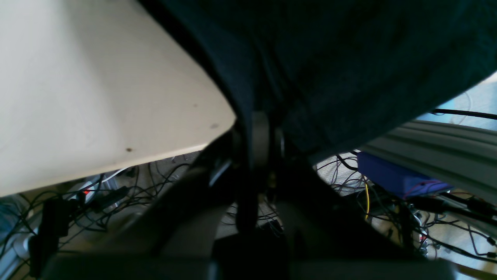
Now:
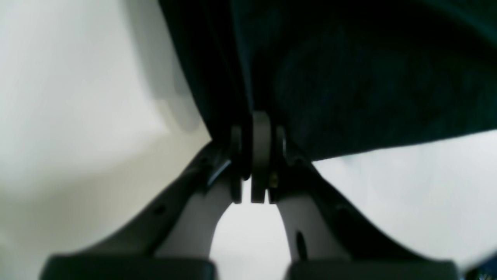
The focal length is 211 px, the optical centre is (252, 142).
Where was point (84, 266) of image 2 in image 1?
on the gripper
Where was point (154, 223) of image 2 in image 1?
on the gripper
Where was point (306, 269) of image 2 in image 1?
on the gripper
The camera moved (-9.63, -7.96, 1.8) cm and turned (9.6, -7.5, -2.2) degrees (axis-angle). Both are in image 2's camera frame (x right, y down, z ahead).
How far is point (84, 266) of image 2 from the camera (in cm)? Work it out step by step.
In image 1: it moves with the camera, so can't triangulate
Depth by eye ≈ 4.0 cm
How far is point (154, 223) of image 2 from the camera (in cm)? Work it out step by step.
In image 1: it moves with the camera, so can't triangulate
Depth by eye ≈ 5.7 cm
